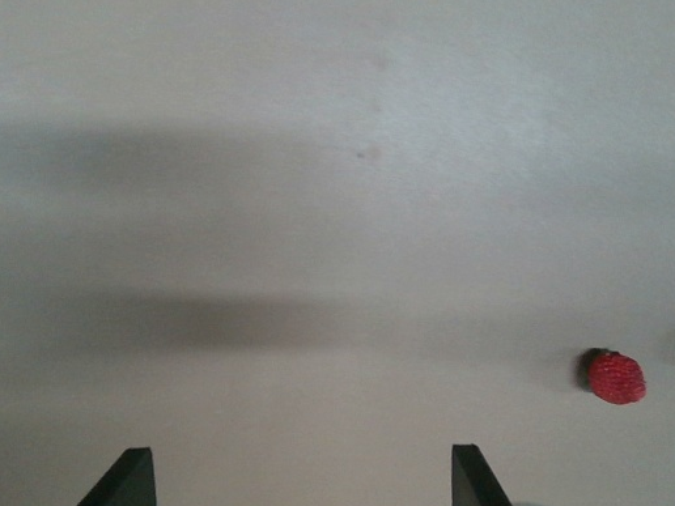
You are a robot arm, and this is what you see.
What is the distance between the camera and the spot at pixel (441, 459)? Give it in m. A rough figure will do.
0.32 m
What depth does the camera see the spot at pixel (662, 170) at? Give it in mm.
294 mm
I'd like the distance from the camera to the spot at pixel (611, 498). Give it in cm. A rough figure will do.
34 cm
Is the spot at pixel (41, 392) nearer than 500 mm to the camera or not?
yes
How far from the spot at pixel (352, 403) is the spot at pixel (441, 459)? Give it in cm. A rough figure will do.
7 cm
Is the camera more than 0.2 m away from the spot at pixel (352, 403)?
yes
